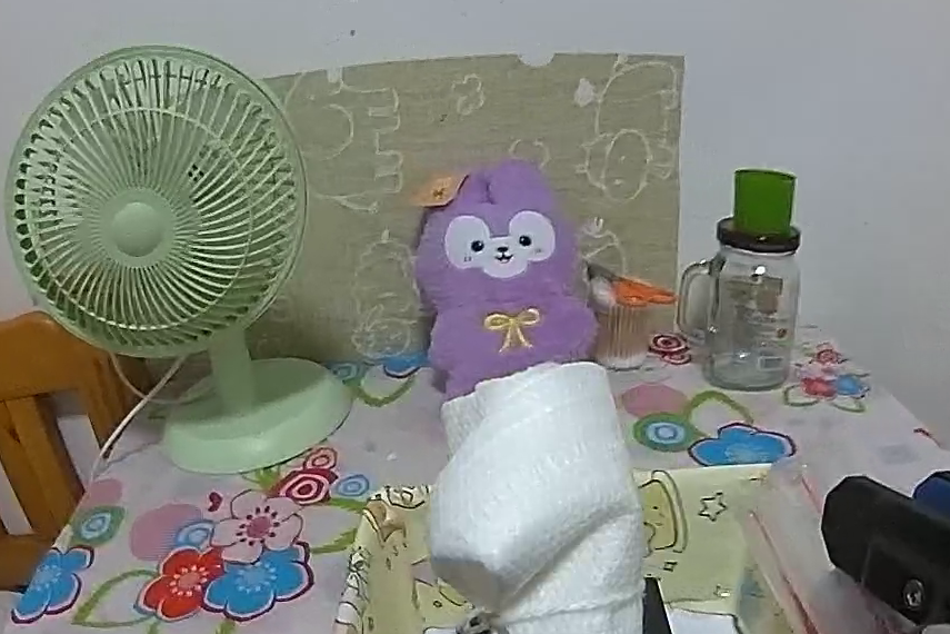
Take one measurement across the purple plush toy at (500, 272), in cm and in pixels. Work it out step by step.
True size ≈ 13.2 cm
Endpoints: (424, 295), (575, 250)
Apparent size = √((575 − 424)² + (295 − 250)²) = 158 px
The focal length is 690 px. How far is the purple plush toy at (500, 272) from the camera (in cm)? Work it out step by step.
Distance = focal length × true size ÷ apparent size = 690 × 13.2 ÷ 158 = 57.6 cm
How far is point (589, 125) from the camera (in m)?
0.594
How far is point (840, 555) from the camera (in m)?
0.125
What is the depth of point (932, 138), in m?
0.645
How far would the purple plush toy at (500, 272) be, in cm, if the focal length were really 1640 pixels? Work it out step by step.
Distance = focal length × true size ÷ apparent size = 1640 × 13.2 ÷ 158 = 137.0 cm
